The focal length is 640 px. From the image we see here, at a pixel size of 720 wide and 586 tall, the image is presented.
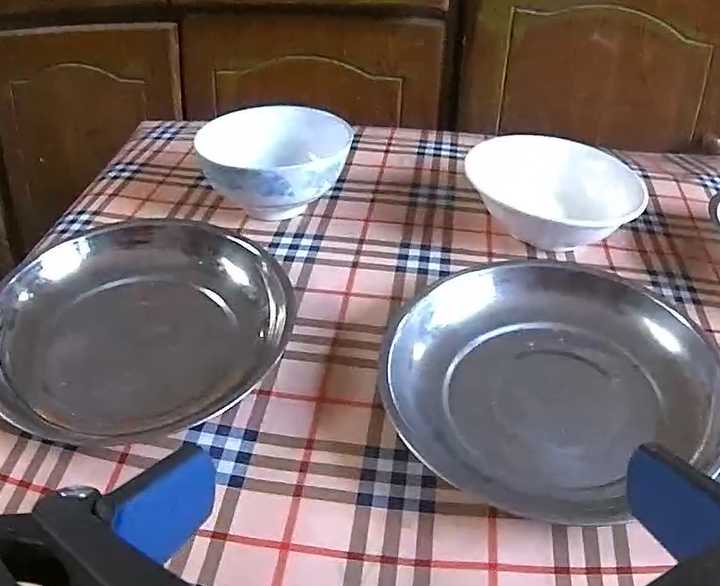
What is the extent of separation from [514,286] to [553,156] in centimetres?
18.4

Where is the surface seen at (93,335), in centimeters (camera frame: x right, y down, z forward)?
(-18.4, 2.8, 41.2)

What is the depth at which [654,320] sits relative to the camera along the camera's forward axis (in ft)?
1.324

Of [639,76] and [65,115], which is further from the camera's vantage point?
[65,115]

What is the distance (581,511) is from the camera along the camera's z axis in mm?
299

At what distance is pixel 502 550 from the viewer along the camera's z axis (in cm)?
29.5

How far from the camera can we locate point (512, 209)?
466 mm

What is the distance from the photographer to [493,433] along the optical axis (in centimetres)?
35.7

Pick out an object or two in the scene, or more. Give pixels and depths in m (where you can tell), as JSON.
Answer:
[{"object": "blue-patterned bowl", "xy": [275, 159]}, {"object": "white bowl", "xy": [556, 189], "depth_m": 0.553}]

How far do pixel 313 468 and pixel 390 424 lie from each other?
2.10 inches

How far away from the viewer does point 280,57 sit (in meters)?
0.834

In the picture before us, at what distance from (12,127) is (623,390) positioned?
1.030 m

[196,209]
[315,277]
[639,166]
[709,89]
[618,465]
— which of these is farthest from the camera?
[709,89]

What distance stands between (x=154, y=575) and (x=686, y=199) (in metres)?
0.638

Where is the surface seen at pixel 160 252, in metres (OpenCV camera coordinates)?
(-0.151, -0.031, 0.467)

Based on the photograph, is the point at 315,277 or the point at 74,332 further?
the point at 315,277

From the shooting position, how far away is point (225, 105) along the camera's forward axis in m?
0.891

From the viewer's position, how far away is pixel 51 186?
1.016 meters
